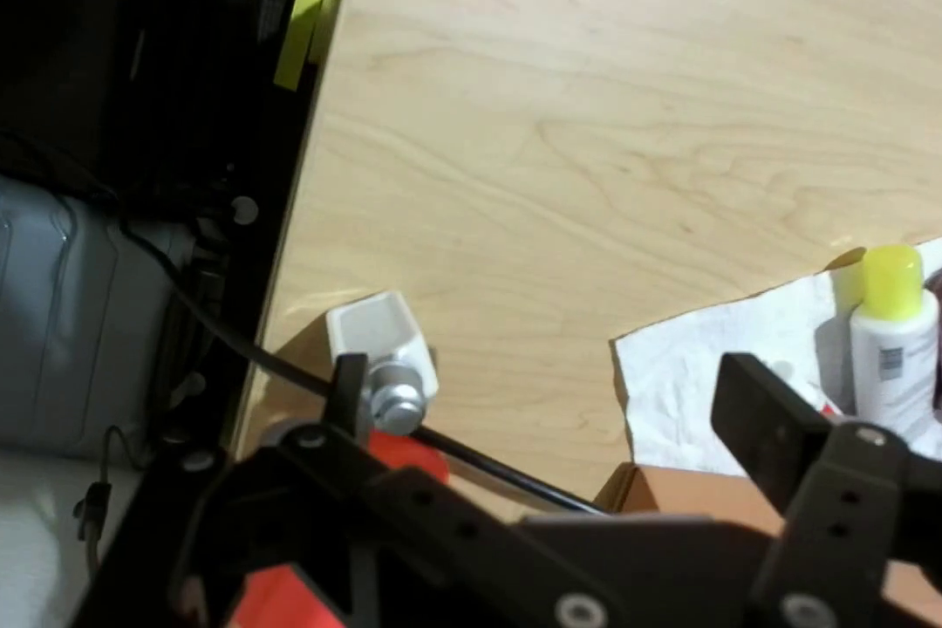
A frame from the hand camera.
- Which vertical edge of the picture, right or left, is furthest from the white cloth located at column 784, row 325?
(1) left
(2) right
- (1)
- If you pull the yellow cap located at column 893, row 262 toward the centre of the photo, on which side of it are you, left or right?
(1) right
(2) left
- (2)
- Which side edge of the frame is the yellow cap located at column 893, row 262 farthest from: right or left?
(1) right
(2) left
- (2)
